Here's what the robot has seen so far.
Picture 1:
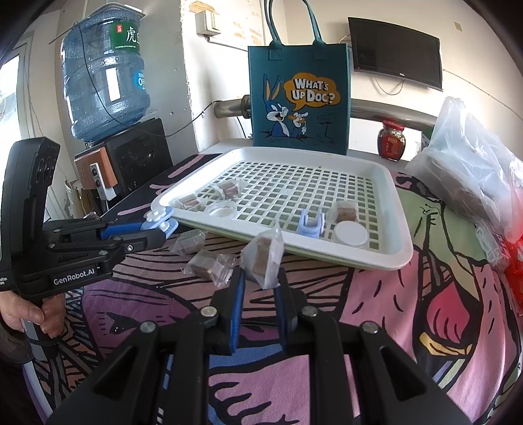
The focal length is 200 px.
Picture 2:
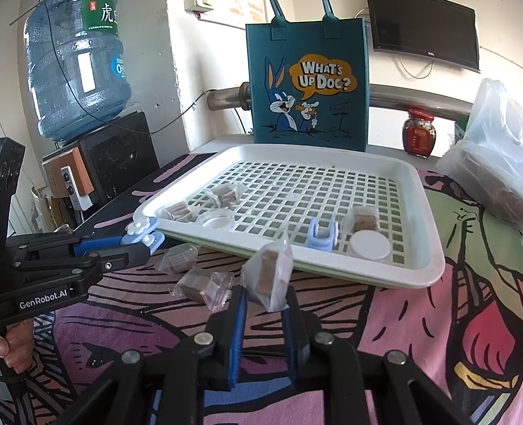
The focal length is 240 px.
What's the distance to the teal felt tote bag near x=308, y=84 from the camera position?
0.446 m
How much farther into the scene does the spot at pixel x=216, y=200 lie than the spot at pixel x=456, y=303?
0.148 m
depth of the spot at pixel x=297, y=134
0.503 m
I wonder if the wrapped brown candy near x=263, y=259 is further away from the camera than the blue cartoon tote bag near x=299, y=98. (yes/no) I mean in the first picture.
No
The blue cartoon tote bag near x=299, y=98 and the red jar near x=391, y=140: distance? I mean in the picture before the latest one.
0.259 m
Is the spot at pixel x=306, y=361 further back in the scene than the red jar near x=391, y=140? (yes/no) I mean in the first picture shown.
No
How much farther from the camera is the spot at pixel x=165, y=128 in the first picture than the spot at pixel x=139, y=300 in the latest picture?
0.365 m
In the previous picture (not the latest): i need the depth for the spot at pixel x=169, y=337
0.065 m
